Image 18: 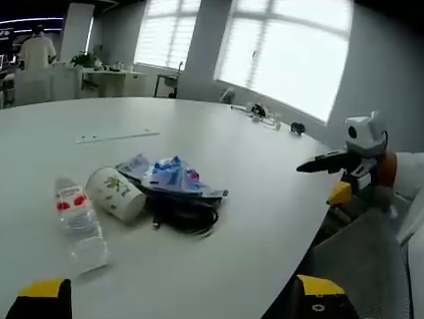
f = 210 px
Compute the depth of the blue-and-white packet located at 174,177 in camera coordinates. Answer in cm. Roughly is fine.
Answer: I'd say 34 cm.
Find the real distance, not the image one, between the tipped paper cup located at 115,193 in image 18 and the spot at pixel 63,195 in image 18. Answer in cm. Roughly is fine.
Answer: Best guess: 8 cm.
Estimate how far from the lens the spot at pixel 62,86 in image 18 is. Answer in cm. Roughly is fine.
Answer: It's roughly 99 cm from the lens.
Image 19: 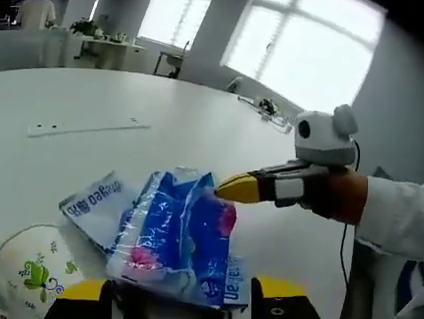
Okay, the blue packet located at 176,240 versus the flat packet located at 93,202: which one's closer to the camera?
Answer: Should be the blue packet.
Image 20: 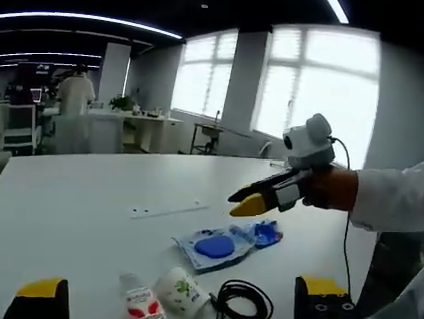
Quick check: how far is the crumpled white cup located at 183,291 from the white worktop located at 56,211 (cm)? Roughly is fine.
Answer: My estimate is 42 cm.
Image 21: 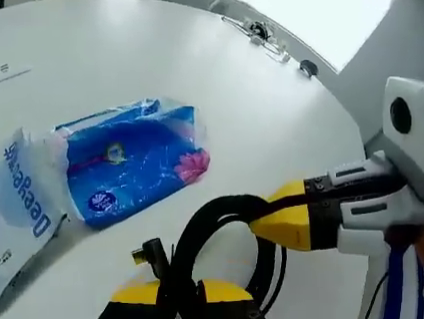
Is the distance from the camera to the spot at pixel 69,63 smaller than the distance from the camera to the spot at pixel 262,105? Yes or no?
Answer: Yes
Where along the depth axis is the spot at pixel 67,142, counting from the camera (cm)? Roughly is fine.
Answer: Close to 11 cm.
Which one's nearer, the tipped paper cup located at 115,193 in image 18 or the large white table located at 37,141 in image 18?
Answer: Pretty sure it's the tipped paper cup.
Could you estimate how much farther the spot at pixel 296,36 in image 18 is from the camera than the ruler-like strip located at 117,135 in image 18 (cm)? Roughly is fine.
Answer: 160 cm more distance.
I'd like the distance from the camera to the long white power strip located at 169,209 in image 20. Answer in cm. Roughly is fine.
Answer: It's 62 cm away.
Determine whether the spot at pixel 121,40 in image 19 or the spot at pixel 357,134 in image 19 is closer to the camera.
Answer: The spot at pixel 357,134 in image 19 is nearer the lens.
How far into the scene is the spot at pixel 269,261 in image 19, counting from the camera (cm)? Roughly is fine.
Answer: 29 cm.
